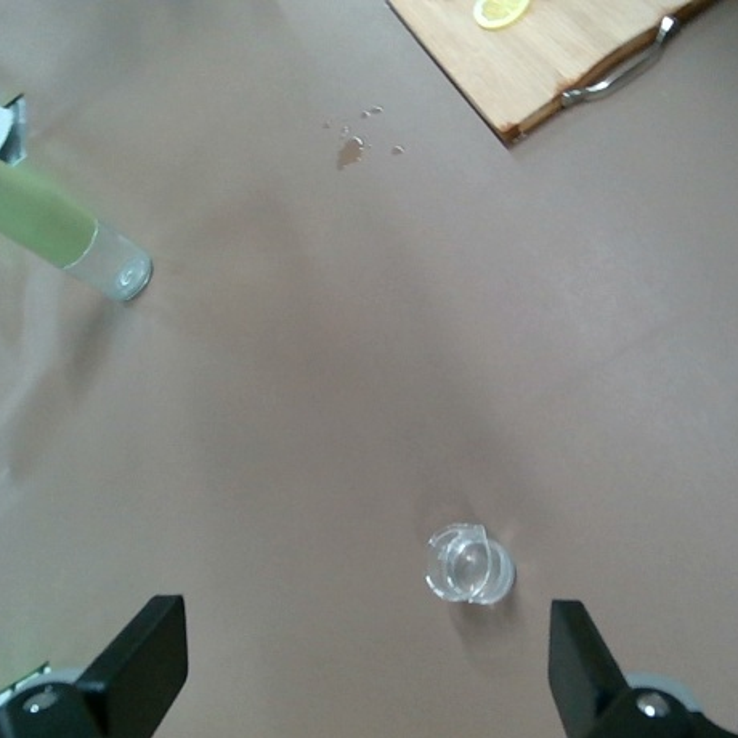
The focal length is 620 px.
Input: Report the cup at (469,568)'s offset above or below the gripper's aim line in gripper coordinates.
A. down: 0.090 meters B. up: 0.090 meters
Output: A
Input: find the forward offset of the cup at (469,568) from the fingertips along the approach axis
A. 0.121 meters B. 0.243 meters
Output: B
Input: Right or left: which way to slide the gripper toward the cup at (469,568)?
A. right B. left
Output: A
